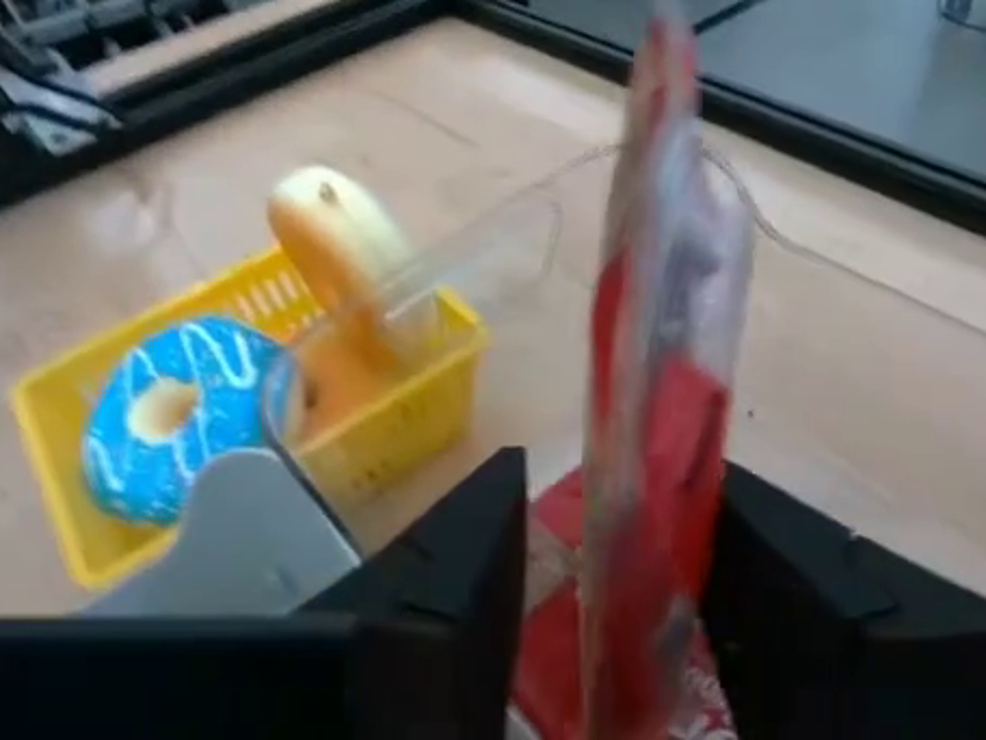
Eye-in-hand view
- fingertip plane to the banana at <340, 286>: 13.8 cm
- fingertip plane to the blue doughnut at <165, 403>: 13.1 cm
- in-hand camera vertical offset from the gripper axis to the bag at <658, 329>: 3.1 cm up
- left/right shift for the blue doughnut at <165, 403>: 14.3 cm to the left
- depth at the bag at <658, 329>: 7.7 cm
- lateral gap from the fingertips to the bag at <658, 329>: 0.3 cm to the right
- L/R of the banana at <340, 286> w.r.t. gripper: left
